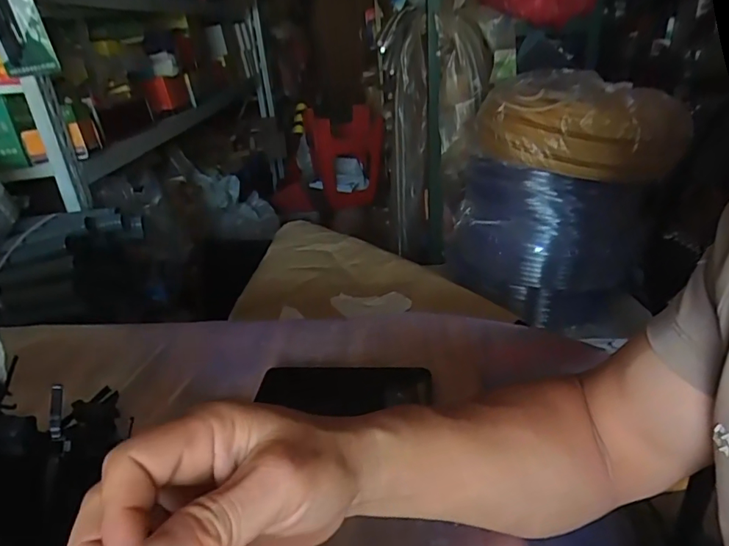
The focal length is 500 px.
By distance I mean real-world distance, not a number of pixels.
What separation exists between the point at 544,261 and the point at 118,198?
0.900m

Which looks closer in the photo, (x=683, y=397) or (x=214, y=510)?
(x=214, y=510)

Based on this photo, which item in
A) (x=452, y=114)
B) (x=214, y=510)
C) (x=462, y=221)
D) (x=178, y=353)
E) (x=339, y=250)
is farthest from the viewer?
(x=339, y=250)

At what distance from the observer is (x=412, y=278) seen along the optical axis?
42.27 inches

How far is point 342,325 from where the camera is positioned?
0.562 metres

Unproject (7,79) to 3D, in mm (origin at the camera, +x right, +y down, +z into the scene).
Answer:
(-583, -316, 813)

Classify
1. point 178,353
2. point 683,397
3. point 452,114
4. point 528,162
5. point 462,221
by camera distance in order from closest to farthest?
1. point 683,397
2. point 178,353
3. point 528,162
4. point 462,221
5. point 452,114

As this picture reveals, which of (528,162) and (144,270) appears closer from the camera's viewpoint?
(528,162)

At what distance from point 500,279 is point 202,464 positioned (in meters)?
0.842

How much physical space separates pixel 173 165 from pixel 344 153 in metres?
1.394

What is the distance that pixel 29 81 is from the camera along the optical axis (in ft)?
2.608

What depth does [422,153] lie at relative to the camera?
124.5 centimetres

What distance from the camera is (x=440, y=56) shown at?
1.108m

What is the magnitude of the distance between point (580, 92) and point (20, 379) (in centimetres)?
87.1

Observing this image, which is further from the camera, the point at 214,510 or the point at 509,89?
the point at 509,89

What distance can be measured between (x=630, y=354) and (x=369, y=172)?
2.600 meters

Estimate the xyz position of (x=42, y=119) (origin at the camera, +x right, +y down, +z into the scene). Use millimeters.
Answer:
(-552, -263, 852)

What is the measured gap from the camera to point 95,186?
101.3cm

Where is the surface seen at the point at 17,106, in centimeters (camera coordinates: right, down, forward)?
(-59.0, -28.3, 84.5)

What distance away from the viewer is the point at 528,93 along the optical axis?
88.4 centimetres

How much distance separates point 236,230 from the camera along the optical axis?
1.963 m

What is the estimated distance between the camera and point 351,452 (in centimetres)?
23.6

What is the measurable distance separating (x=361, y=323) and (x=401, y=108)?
34.40 inches
